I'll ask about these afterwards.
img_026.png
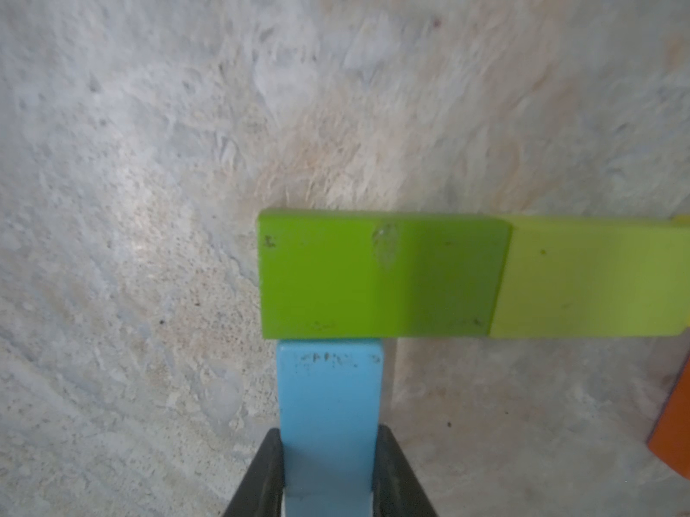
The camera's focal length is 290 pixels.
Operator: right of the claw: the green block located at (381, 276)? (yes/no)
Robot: Yes
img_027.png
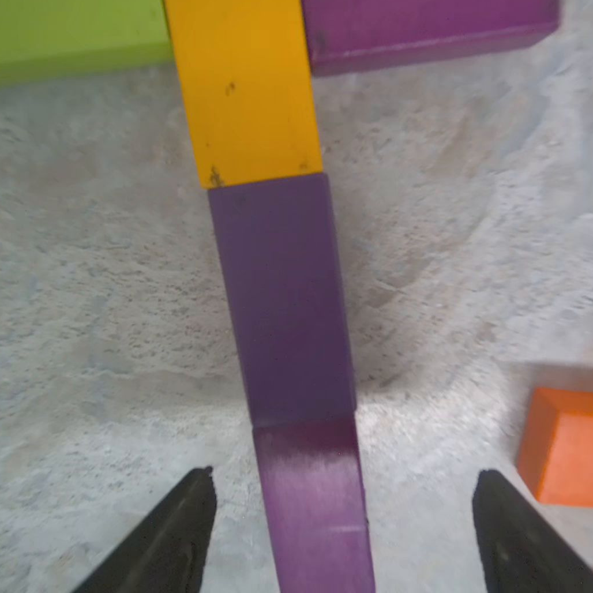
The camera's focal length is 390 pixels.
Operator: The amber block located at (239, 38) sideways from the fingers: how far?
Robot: 2.3 cm to the left
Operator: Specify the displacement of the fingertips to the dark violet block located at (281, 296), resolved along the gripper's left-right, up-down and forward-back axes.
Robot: 1.6 cm to the left / 3.8 cm up / 2.0 cm forward
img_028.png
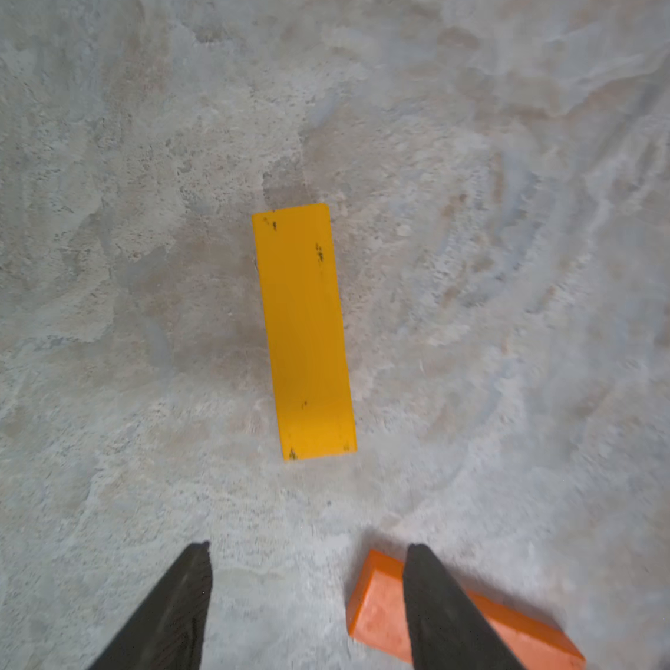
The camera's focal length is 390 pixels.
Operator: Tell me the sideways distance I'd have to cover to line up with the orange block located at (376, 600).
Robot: 2.7 cm to the right
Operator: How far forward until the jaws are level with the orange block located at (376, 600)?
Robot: ~3.1 cm
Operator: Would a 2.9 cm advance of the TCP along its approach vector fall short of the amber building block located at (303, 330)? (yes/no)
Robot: Yes
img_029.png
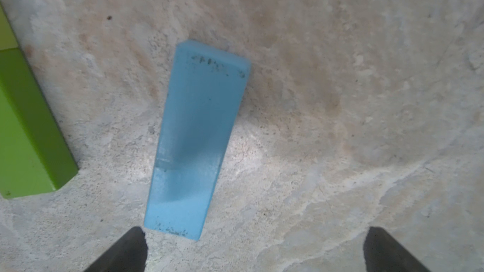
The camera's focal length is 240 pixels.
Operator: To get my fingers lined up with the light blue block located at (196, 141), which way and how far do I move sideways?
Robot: 2.6 cm to the left
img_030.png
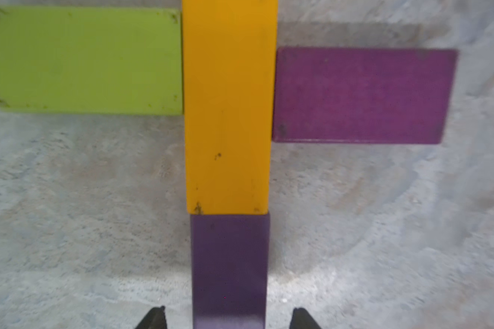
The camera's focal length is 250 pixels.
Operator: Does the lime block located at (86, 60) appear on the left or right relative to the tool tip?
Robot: Left
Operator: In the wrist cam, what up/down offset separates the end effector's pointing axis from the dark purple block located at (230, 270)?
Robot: 1.7 cm up
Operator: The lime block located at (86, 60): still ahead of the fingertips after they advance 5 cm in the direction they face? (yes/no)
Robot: No
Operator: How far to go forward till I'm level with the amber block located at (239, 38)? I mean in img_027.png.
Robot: ~3.4 cm
